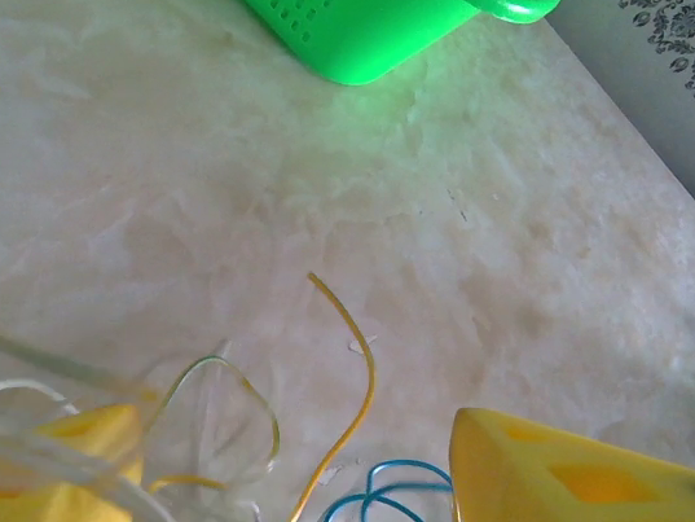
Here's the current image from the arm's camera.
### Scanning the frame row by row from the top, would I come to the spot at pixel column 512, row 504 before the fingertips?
No

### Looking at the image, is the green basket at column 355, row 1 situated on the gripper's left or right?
Right

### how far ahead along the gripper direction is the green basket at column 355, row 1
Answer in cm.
16.3 centimetres

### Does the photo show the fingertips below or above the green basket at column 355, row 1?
Below

